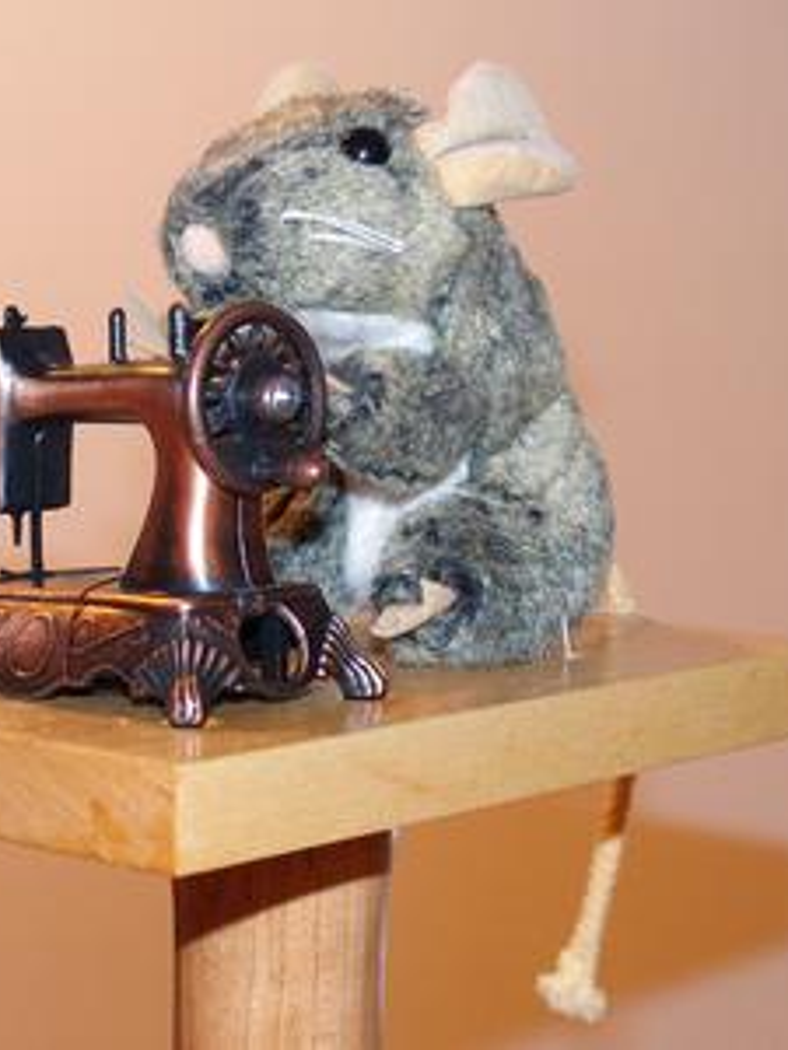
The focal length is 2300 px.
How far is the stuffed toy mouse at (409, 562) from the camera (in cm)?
51.6
